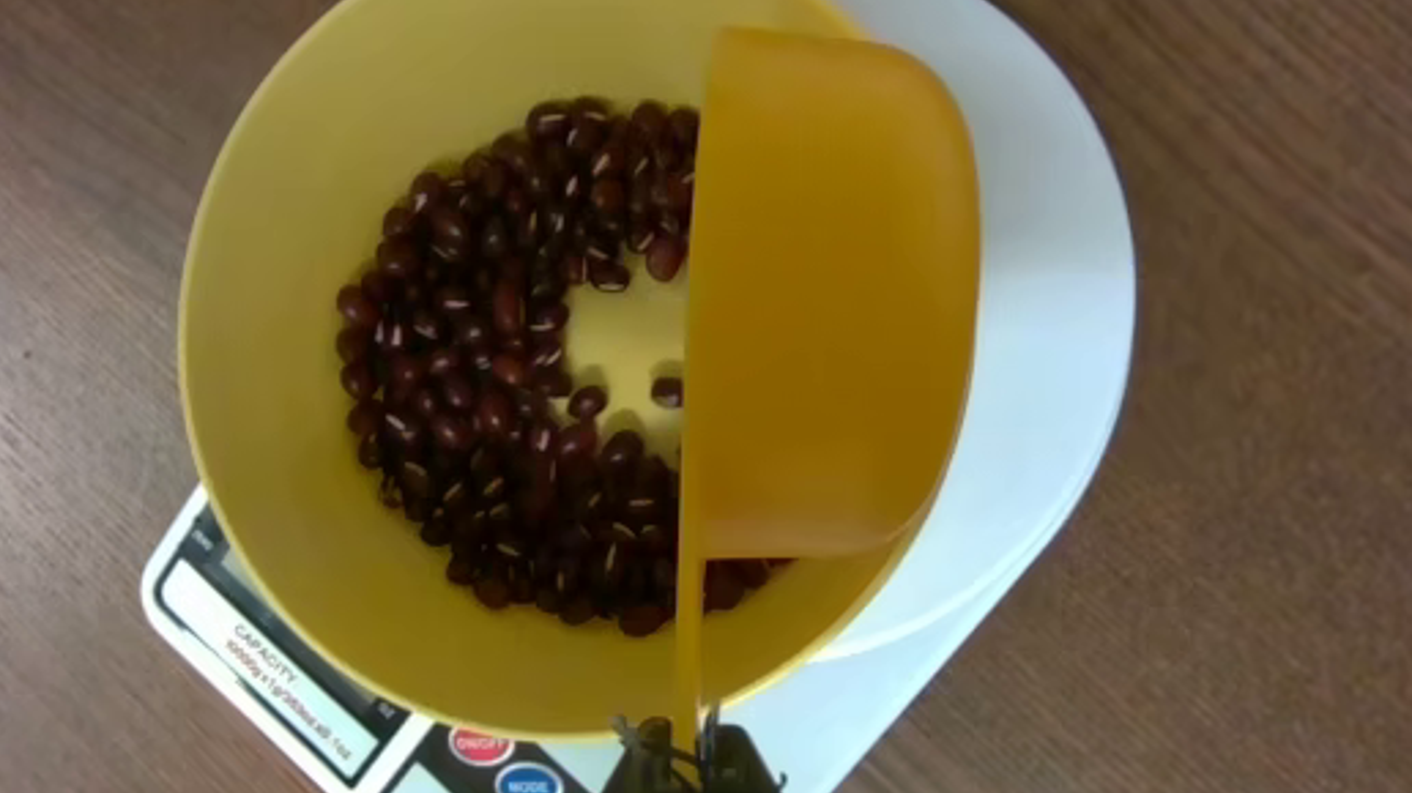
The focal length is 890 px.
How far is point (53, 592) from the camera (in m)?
0.232
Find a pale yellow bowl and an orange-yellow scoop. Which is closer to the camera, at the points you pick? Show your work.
Pale yellow bowl: pixel (482, 31), depth ≈ 14.7 cm
Orange-yellow scoop: pixel (835, 187), depth ≈ 10.0 cm
Compare the depths: 10.0 < 14.7
Closer to the camera: orange-yellow scoop
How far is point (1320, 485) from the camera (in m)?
0.192
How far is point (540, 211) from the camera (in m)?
0.167
